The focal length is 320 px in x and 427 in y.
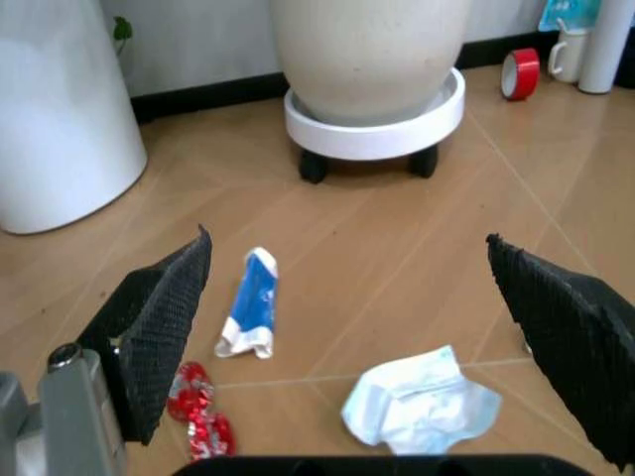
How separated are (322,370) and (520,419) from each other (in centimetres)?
22.2

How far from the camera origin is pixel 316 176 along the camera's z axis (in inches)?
26.84

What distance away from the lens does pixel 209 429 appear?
1.131ft

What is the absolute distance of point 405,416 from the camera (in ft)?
1.062

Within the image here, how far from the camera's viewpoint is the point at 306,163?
0.684 m

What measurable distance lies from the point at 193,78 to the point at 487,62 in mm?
958

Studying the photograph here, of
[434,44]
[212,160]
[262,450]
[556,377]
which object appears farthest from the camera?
[212,160]

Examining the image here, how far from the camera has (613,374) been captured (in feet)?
0.233

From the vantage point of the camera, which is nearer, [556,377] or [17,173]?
[556,377]

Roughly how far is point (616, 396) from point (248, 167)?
761 millimetres

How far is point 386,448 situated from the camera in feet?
1.055

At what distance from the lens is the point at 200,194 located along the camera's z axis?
2.376 ft

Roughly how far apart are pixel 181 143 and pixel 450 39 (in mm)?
734

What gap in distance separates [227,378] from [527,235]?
489mm

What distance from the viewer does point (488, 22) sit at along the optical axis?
0.971 metres

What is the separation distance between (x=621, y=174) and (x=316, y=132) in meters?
0.570

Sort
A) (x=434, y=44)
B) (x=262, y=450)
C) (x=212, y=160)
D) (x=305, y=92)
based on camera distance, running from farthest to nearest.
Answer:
(x=212, y=160)
(x=305, y=92)
(x=434, y=44)
(x=262, y=450)

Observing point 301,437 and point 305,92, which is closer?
point 301,437

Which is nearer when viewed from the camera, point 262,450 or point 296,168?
point 262,450

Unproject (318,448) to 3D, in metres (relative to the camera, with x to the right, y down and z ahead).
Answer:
(0.005, 0.172, 0.348)

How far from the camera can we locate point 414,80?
54.7 centimetres

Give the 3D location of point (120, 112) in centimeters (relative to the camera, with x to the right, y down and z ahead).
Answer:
(-45.6, -22.5, 74.7)

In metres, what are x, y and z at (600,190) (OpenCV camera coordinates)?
(0.511, -0.065, 0.561)
